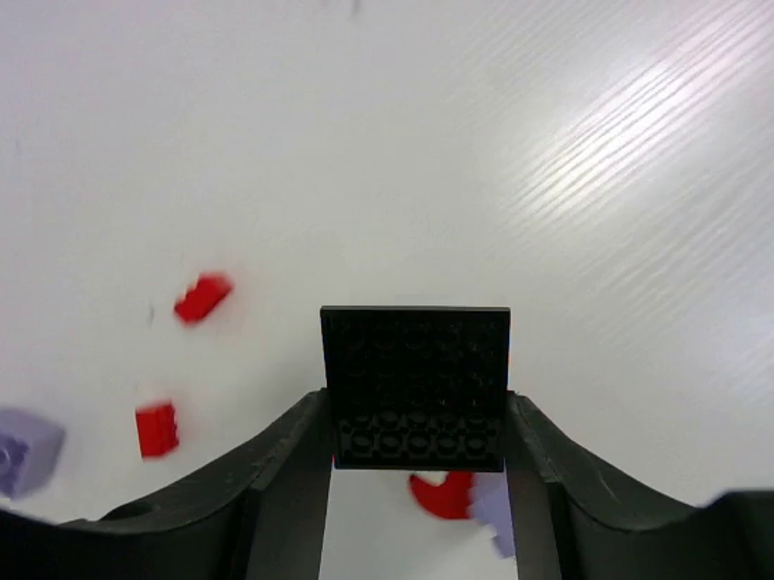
**I'm trying to figure out if the lavender brick near <23, 442> or the black studded plate is closer to the camera. Which?
(A) the lavender brick
(B) the black studded plate**
B

**Measure the width of the black studded plate from the image.
(A) 4.6 cm
(B) 2.5 cm**
A

**How far does the camera sit from the small red lego near <211, 289>?
(A) 35.4 cm
(B) 17.1 cm
(C) 24.6 cm
(D) 51.0 cm**
C

